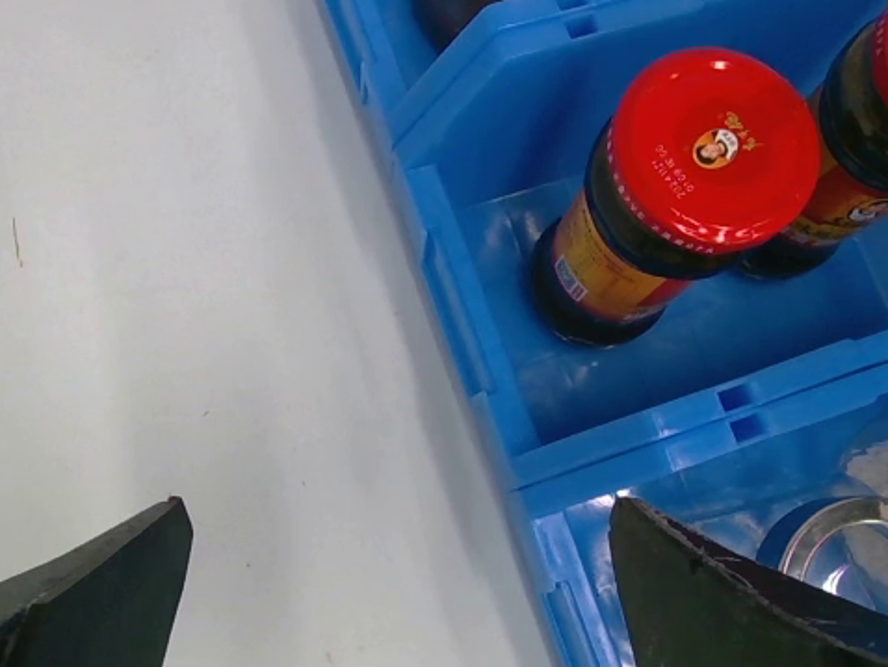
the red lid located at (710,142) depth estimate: 9 in
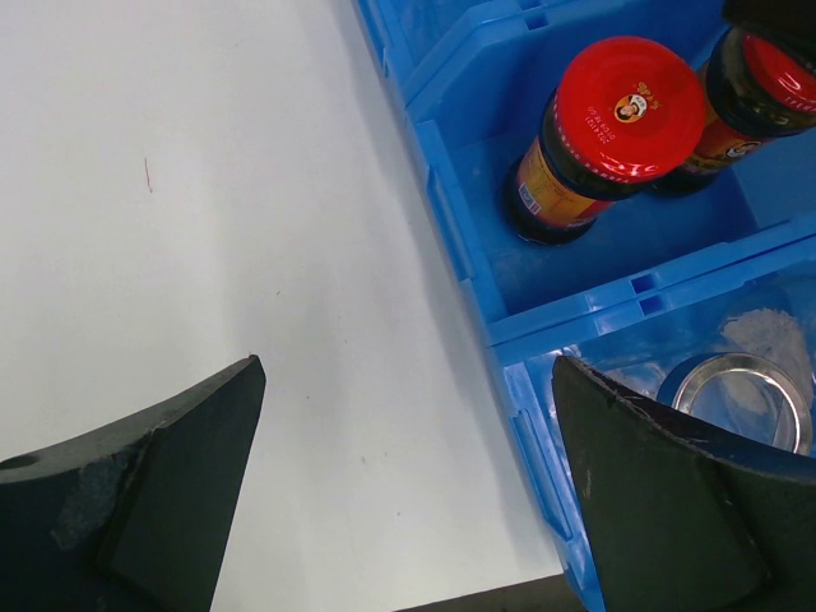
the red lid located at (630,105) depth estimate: 9 in
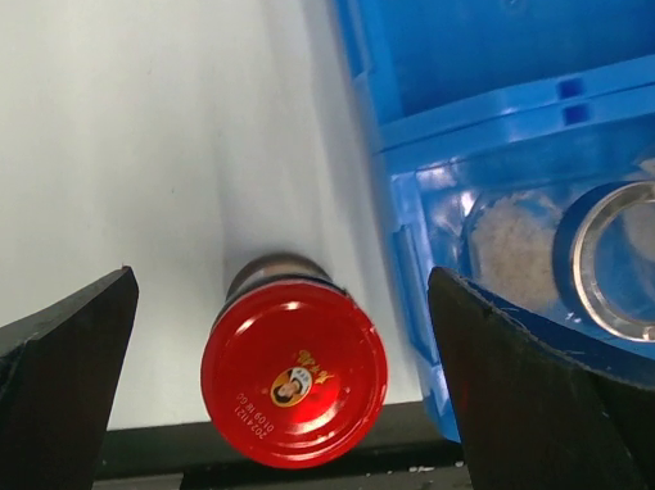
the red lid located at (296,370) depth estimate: 7 in
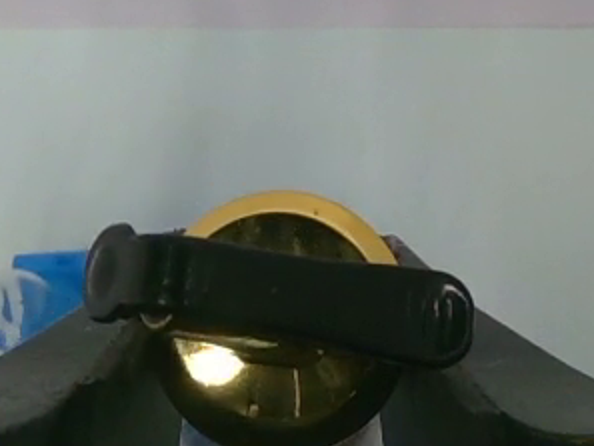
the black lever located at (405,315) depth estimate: 3 in
